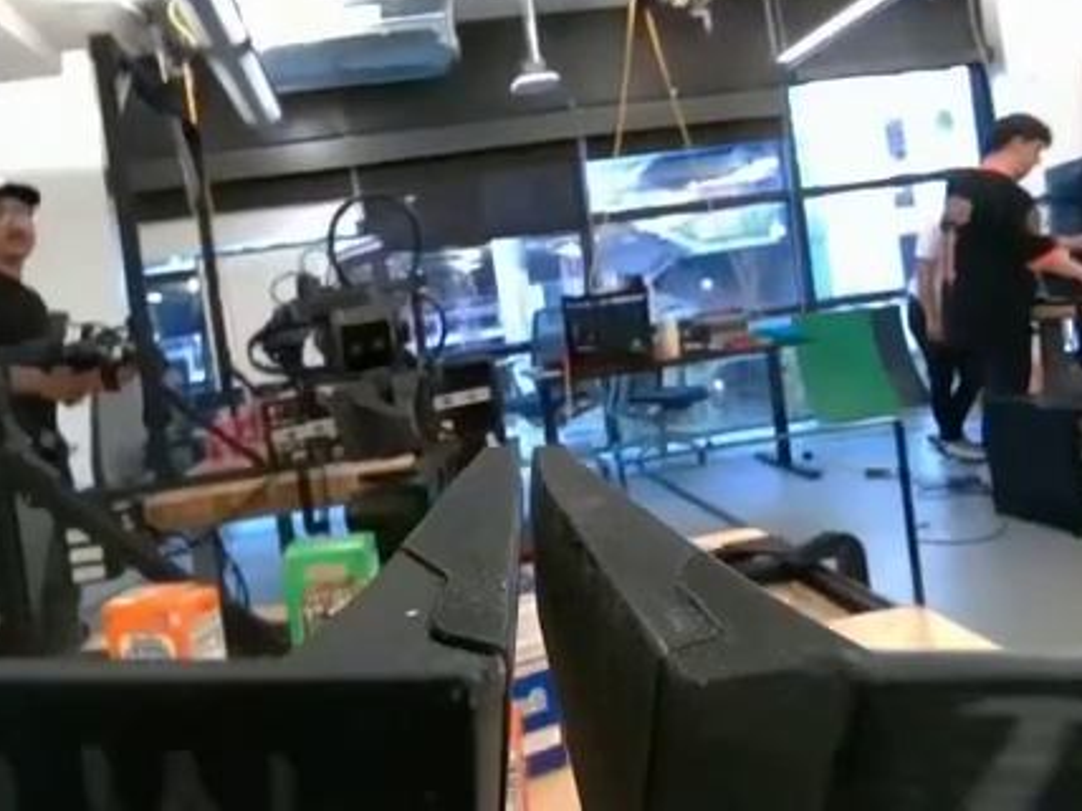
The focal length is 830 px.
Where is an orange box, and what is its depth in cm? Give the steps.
Location: (158, 620)
Endpoints: (102, 621), (221, 621)
Apparent size = 221 - 102 = 119 px
Real size ≈ 8.5 cm
Distance from the camera = focal length × real size / apparent size = 830 × 8.5 / 119 = 59.3 cm
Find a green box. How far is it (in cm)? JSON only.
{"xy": [332, 562], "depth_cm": 66.2}
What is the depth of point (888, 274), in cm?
481.7
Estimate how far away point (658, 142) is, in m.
4.774
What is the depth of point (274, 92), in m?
4.611
